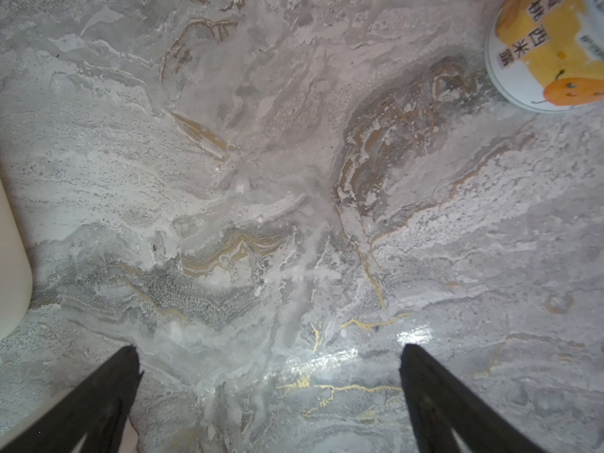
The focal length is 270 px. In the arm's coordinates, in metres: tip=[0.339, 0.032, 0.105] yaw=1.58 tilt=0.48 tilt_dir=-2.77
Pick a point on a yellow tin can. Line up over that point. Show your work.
Yellow tin can: pixel (569, 31)
Spot straight below the gripper: (292, 284)
Gap right in the picture ≈ 0.119 m
Gap up in the picture ≈ 0.120 m
Picture right, in the arm's axes = (cos(yaw), sin(yaw)) = (cos(1.58), sin(1.58)) = (-0.009, 1.000)
Picture up, in the arm's axes = (-sin(yaw), cos(yaw)) = (-1.000, -0.009)
Move = gap right · picture right + gap up · picture up = 0.119 · (-0.009, 1.000) + 0.120 · (-1.000, -0.009) = (-0.121, 0.118) m
New position = tip + move = (0.339, 0.032) + (-0.121, 0.118) = (0.218, 0.150) m
Length of the move = √((-0.121)² + 0.118²) = 0.169 m
Lined up before the move (within 0.02 m)? 0.169 ≥ 0.02, so no
